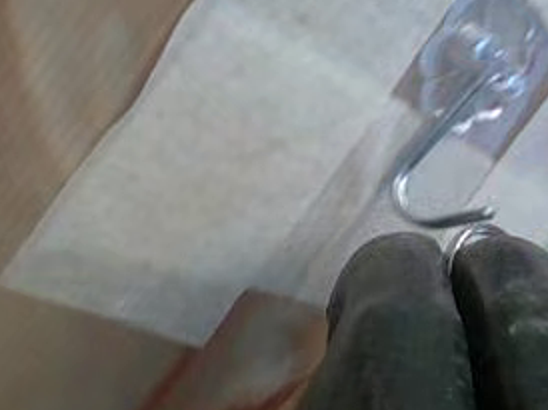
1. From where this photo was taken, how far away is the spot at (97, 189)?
0.090 m
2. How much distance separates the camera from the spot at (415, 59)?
0.104 m
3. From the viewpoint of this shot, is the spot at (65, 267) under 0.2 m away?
yes
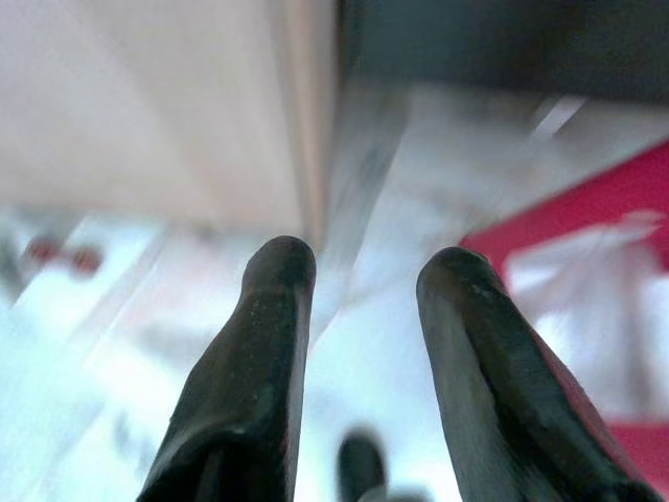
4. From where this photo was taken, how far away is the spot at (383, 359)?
0.636 m
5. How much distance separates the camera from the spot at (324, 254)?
0.684 m
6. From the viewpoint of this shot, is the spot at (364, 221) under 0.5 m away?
no
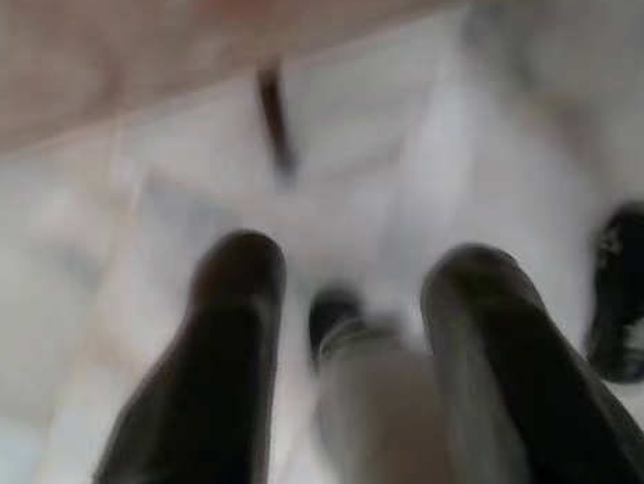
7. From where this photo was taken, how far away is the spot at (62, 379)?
0.645 m
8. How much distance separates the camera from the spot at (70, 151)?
0.619 m
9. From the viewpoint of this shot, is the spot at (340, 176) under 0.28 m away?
no
